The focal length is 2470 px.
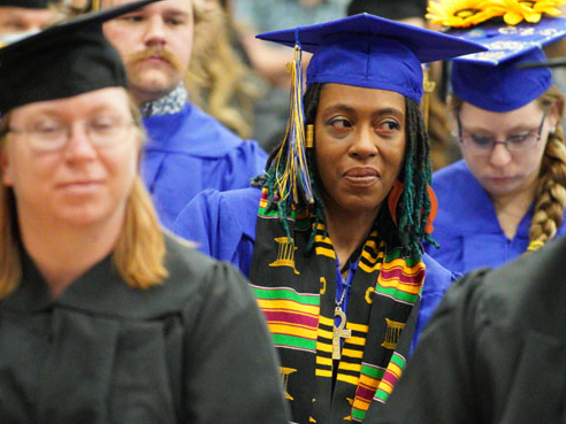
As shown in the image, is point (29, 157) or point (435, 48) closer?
point (29, 157)

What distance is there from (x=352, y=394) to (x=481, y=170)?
2011 mm

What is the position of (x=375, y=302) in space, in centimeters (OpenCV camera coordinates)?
(25, 24, 666)

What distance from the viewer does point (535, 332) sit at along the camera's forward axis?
4.61 m

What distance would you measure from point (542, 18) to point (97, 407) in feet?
14.0

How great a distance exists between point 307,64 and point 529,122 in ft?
4.71

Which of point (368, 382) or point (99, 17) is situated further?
point (368, 382)

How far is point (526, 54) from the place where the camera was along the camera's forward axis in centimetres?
831

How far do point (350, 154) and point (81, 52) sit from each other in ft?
6.53

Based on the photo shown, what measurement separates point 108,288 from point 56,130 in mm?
330

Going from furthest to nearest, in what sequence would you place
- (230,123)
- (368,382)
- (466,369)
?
1. (230,123)
2. (368,382)
3. (466,369)

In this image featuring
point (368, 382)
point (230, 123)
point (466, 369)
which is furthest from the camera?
point (230, 123)

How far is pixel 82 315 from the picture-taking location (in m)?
4.79

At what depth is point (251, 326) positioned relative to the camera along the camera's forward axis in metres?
4.89

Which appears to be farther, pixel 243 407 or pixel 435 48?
pixel 435 48

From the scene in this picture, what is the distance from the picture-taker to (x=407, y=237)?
6.81 m

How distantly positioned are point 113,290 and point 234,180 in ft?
14.0

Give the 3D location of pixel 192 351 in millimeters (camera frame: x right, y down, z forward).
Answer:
(-176, 272, 4820)

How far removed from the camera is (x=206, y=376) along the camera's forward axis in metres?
4.76

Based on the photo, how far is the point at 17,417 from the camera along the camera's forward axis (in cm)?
475

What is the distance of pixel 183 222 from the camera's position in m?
6.98

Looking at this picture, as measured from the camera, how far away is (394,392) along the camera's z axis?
480 centimetres

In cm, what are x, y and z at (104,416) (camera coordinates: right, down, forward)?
(-34, 39, 469)
